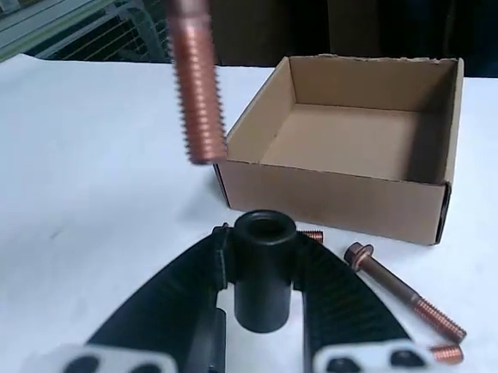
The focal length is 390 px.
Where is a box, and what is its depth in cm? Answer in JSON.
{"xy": [343, 143], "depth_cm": 37.6}
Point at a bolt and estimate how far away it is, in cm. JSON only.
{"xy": [358, 255], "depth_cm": 25.9}
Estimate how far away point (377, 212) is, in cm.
27.0
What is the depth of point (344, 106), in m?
0.422
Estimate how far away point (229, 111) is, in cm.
44.2
